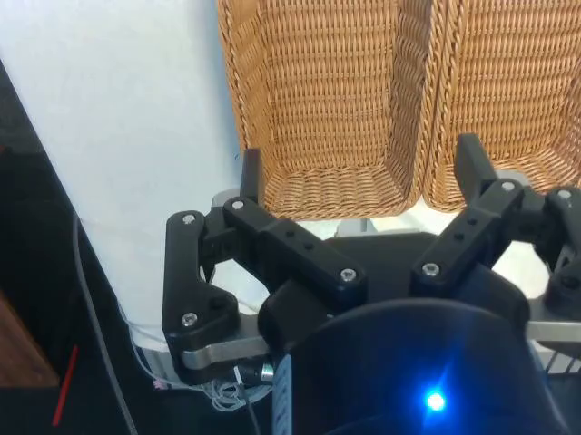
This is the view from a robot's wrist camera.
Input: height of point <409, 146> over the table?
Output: approximately 4.4 centimeters
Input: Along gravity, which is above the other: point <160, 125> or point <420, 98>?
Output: point <420, 98>
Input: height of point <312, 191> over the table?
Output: approximately 3.5 centimeters
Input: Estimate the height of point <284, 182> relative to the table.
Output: approximately 2.1 centimeters
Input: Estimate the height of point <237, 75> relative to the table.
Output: approximately 6.0 centimeters
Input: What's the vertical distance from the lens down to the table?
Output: approximately 52.6 centimeters
